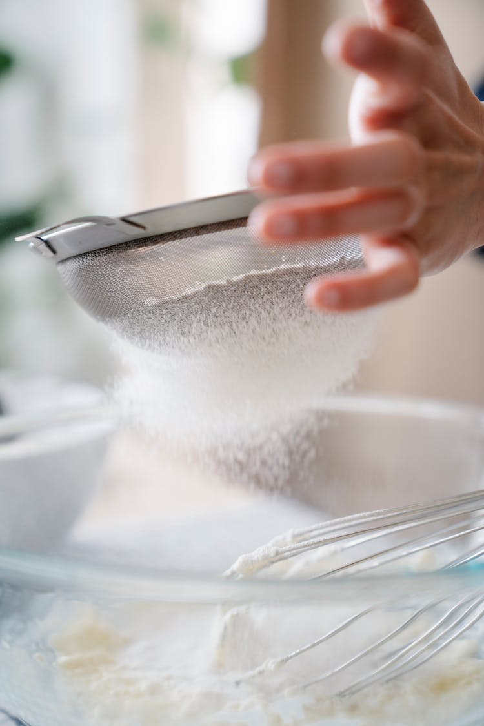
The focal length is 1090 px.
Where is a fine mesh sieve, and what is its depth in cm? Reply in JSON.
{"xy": [181, 264], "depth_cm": 49.4}
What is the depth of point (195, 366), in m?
0.518
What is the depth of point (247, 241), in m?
0.482
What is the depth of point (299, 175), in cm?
36.0
